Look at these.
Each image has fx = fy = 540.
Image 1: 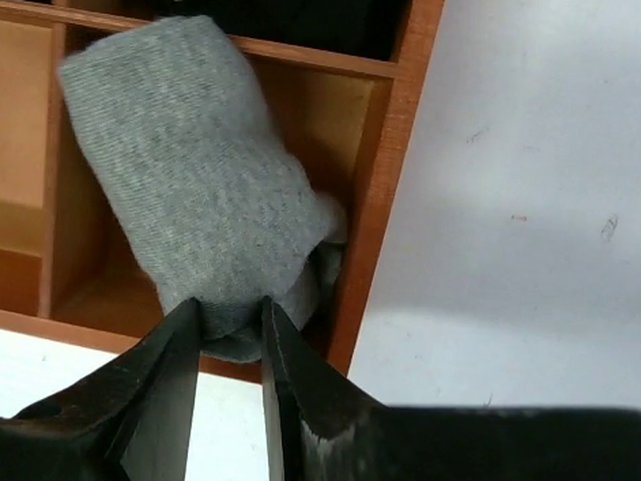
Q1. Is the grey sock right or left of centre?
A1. left

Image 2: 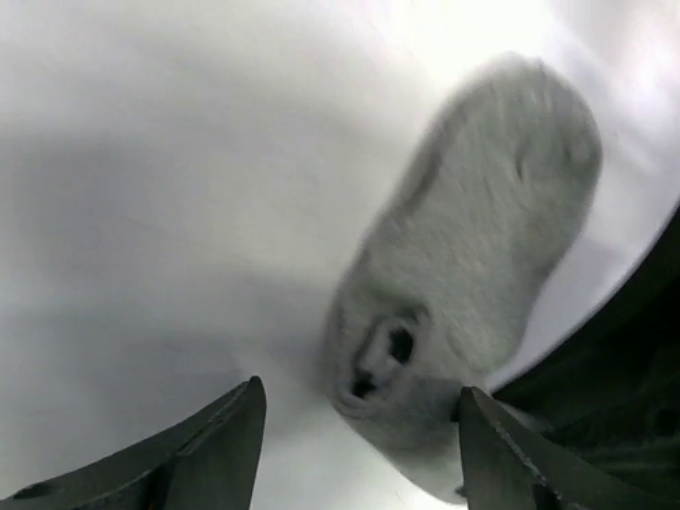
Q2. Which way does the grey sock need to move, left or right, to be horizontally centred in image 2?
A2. left

